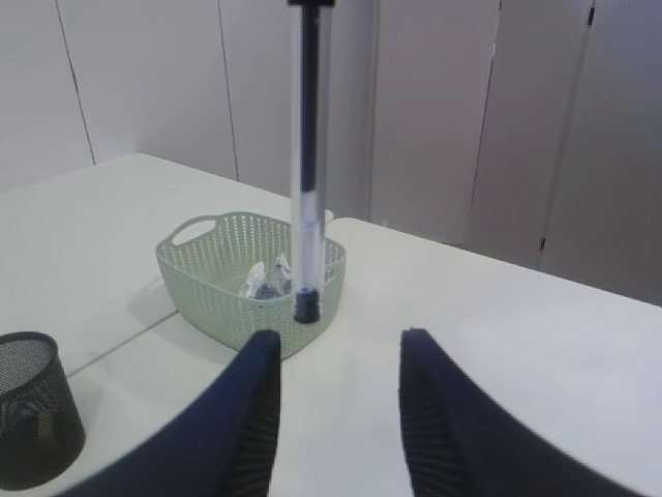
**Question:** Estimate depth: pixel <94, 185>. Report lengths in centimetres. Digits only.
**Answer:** 104.0

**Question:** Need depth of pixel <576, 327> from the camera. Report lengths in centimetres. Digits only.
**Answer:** 60.4

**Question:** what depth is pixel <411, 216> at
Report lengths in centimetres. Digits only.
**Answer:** 212.0

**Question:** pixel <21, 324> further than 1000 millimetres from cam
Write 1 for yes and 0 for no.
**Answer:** 0

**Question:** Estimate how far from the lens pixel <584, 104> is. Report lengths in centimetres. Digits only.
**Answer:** 143.9

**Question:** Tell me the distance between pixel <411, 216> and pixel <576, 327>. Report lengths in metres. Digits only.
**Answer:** 1.527

